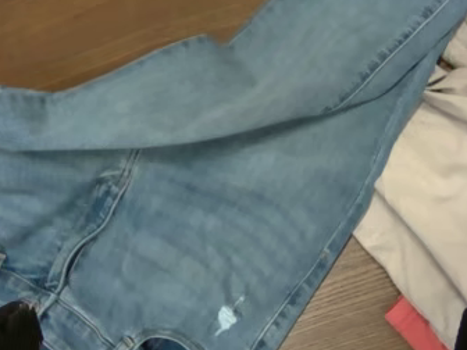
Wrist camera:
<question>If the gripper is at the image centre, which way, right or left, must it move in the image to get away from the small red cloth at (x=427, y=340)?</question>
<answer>Left</answer>
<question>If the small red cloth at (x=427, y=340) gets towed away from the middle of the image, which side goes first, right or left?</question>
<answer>Right</answer>
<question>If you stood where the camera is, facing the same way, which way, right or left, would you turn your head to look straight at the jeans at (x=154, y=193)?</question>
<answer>Left</answer>
